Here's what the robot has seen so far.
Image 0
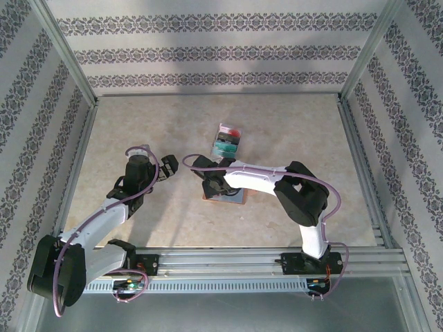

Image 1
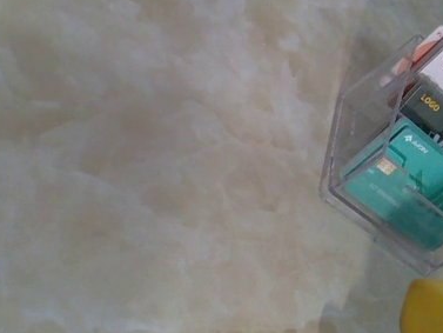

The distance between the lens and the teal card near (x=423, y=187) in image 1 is 12.4 in.
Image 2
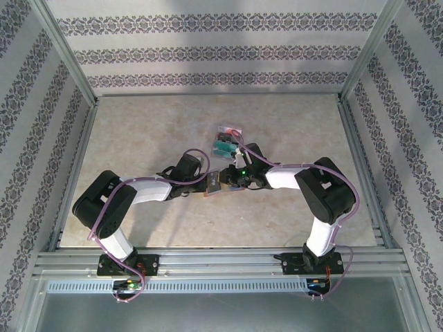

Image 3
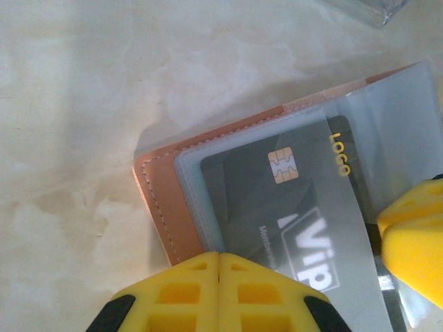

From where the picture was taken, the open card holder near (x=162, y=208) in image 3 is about 3.5 in away.
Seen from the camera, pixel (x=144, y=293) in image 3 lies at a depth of 2.5 in.
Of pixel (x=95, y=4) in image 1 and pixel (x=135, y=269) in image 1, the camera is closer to pixel (x=135, y=269) in image 1.
